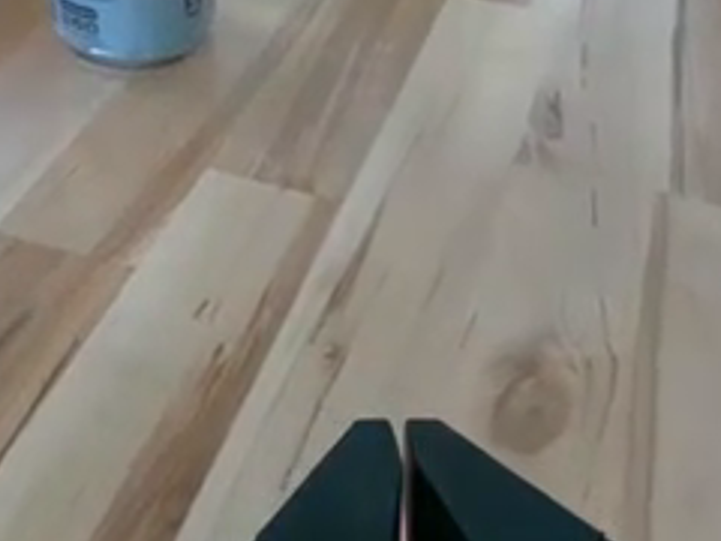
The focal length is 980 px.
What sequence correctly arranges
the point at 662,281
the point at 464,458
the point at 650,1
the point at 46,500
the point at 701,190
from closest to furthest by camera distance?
1. the point at 464,458
2. the point at 46,500
3. the point at 662,281
4. the point at 701,190
5. the point at 650,1

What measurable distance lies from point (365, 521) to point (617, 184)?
249mm

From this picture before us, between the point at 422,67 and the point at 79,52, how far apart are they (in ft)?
0.393

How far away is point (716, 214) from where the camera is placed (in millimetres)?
301

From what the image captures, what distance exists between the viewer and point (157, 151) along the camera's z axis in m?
0.301

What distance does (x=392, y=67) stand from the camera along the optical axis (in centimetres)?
34.9

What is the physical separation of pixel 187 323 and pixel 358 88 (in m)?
0.124

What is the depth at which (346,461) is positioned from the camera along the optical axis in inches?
3.64

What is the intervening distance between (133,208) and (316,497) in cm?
21.1

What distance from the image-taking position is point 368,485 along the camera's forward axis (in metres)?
0.086

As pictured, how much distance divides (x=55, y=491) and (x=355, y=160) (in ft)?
0.470

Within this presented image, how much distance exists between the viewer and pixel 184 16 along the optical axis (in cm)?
32.9

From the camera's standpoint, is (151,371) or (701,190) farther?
(701,190)

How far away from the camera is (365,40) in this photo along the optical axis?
0.362 metres

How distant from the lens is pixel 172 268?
0.263m

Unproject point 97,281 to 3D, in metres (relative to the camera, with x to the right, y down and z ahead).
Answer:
(-0.070, 0.003, 0.257)

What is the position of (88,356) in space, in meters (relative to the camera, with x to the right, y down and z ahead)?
(-0.067, 0.021, 0.237)

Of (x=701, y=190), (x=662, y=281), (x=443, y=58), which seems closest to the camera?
(x=662, y=281)

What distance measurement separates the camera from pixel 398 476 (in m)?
0.088

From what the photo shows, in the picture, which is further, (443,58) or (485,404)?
(443,58)

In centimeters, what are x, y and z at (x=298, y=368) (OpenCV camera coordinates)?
(-1.6, 2.4, 24.0)

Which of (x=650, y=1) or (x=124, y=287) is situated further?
(x=650, y=1)
